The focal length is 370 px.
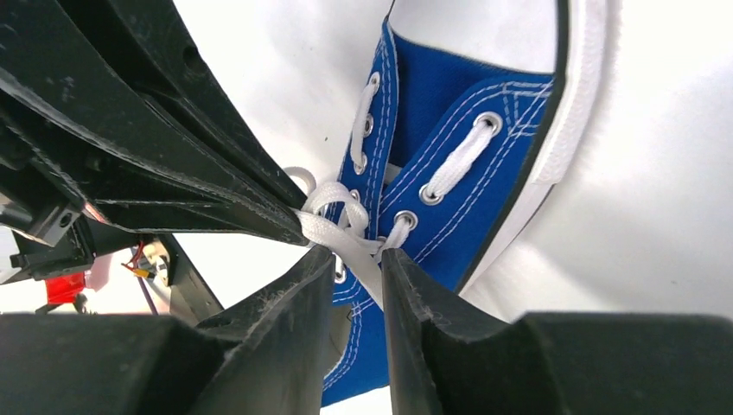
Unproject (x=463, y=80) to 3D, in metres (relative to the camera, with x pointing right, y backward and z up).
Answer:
(0.036, -0.132, 0.044)

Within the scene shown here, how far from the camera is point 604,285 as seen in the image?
15.4 centimetres

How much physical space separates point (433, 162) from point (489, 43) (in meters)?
0.045

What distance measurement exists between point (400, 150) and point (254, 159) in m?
0.058

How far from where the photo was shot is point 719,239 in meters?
0.126

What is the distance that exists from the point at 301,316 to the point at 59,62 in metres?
0.081

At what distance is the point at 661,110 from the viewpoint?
12.8cm

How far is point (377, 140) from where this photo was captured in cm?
15.3

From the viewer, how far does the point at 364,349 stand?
0.182 metres

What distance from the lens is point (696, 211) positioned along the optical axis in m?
0.129

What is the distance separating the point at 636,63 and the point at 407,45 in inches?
3.18

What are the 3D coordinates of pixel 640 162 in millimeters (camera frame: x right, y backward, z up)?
(102, -136, 16)

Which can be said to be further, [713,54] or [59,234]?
[59,234]

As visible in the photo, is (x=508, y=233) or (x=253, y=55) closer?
(x=508, y=233)

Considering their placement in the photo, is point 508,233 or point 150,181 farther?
point 508,233

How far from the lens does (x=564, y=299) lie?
0.544 ft

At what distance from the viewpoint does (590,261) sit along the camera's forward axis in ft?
0.508

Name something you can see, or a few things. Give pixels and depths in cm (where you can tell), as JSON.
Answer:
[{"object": "lace strand", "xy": [350, 235]}, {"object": "shoe", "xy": [445, 104], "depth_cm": 13.9}]
